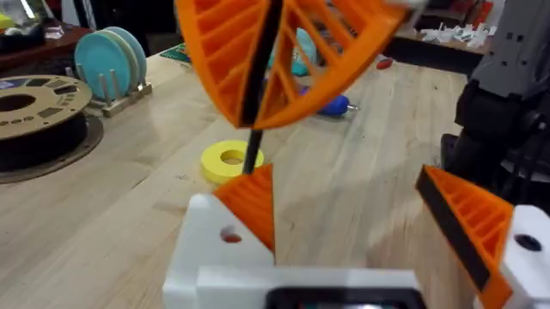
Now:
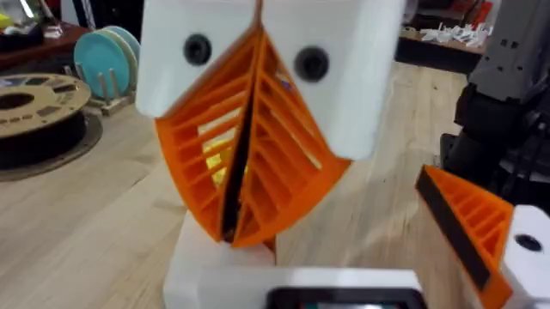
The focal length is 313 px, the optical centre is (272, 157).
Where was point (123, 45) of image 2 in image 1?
[123, 45]
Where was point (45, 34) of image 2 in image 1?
[46, 35]
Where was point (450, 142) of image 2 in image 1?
[451, 143]
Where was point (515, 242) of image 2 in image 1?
[515, 242]
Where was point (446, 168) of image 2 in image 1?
[446, 168]
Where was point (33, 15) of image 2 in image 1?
[33, 16]
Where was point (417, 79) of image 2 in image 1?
[417, 79]
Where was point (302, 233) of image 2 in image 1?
[303, 234]
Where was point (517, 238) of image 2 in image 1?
[517, 238]
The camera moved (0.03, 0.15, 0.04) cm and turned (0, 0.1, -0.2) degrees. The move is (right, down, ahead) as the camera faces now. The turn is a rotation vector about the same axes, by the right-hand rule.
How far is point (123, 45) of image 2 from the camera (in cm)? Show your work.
Match in image 1: (123, 45)
Lens distortion: small
Corrected for the turn = (123, 45) rotated by (0, -0.1, 0.2) degrees = (123, 44)
Parallax in y = 44 - 45 = -1 px, too small to triangulate
Estimated depth ≈ 54.9 cm
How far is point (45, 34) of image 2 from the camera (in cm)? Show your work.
Match in image 1: (46, 35)
Lens distortion: small
Corrected for the turn = (46, 35) rotated by (0, -0.1, 0.2) degrees = (46, 34)
Parallax in x = 46 - 45 = 1 px, too small to triangulate
Estimated depth ≈ 123.0 cm
